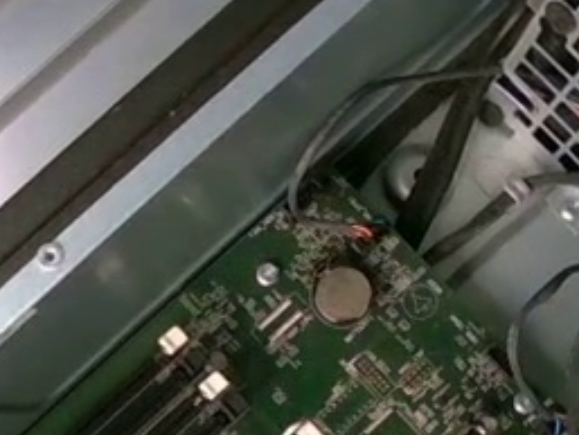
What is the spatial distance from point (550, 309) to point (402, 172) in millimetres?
75

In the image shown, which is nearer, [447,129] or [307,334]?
[307,334]

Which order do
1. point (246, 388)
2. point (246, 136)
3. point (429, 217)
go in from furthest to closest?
point (429, 217)
point (246, 388)
point (246, 136)

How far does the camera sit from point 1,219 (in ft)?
0.565

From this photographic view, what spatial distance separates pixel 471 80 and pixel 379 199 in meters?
0.055

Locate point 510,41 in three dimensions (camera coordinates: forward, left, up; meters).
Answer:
(0.308, -0.074, 0.058)

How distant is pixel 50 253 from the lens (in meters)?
0.172

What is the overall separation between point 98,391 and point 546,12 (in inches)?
7.53

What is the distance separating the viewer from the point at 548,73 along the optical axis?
0.294m

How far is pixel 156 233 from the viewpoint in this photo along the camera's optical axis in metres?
0.239

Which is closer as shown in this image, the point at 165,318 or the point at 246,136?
the point at 246,136

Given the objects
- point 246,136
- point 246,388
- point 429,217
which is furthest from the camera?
point 429,217

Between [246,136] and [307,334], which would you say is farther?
[307,334]

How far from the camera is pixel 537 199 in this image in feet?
1.113

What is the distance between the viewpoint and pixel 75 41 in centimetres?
35.0

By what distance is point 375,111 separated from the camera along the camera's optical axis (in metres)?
0.327

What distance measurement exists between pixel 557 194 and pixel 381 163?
66 millimetres

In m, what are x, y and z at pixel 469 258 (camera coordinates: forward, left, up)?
(0.336, -0.067, -0.016)

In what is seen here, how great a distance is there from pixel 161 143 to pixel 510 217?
197mm

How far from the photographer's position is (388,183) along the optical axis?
34.3 centimetres

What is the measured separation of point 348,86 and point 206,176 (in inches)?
2.51

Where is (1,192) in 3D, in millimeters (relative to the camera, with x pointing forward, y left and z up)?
(338, 110, 9)

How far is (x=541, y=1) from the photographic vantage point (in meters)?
0.271
